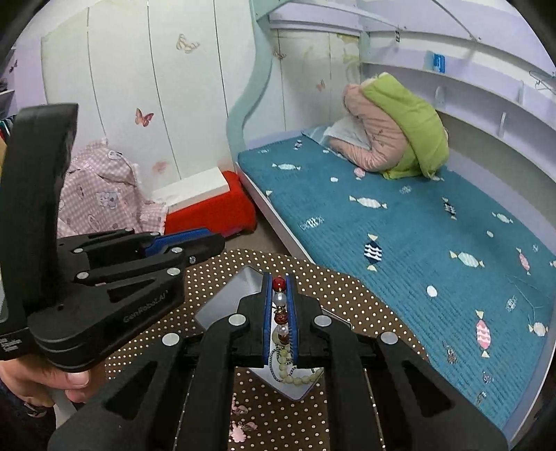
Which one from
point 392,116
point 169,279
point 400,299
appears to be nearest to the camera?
point 169,279

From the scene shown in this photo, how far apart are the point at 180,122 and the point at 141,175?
43.2 cm

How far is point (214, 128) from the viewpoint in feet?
4.06

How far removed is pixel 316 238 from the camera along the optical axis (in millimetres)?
757

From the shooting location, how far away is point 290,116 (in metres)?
1.39

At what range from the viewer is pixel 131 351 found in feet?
0.74

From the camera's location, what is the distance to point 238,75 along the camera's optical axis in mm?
1079

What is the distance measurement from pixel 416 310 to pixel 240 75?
4.812ft

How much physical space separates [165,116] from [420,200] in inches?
58.24

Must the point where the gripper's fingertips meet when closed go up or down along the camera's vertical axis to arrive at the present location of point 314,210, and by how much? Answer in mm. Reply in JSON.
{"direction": "up", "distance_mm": 98}

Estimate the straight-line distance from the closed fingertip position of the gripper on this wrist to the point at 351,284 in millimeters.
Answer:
199

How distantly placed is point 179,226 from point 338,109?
4.768ft

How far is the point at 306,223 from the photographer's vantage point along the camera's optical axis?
0.82m

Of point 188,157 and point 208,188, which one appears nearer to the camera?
point 208,188

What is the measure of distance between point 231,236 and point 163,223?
0.48 meters

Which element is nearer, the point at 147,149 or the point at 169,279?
the point at 169,279

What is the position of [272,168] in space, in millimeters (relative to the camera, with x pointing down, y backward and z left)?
(-320, -1175, 25)

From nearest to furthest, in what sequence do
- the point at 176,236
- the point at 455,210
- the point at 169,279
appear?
1. the point at 169,279
2. the point at 176,236
3. the point at 455,210

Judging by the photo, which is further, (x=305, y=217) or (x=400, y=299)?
(x=305, y=217)

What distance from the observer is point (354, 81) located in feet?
4.53

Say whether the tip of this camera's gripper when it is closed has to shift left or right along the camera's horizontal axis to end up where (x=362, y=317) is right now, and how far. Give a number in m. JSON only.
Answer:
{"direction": "right", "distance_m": 0.112}

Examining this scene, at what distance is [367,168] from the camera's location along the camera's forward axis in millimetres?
1053

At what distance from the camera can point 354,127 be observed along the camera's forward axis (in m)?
1.10

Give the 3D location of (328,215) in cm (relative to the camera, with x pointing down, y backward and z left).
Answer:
(-3.9, -84.1, -20.2)

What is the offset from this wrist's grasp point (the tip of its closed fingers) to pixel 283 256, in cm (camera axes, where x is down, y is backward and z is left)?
(1.4, -21.7, -0.9)

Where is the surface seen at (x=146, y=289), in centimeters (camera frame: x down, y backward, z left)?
(2.7, -7.6, 5.6)

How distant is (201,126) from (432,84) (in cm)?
152.3
